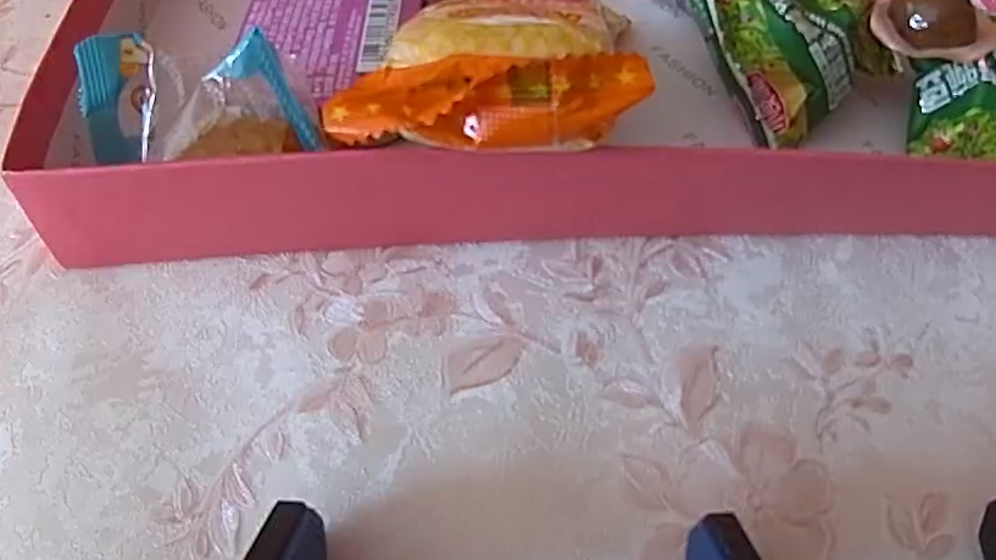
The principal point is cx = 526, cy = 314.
(1) What is the position of the brown sweet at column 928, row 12 expressed in the camera frame? Axes: x right, y down, z forward. Answer in mm.
Solution: (110, -82, 157)
(2) Where is the orange packet located with respect to the camera? Answer as x, y, z in mm, with axes x right, y down, z forward.
Solution: (-5, -35, 112)
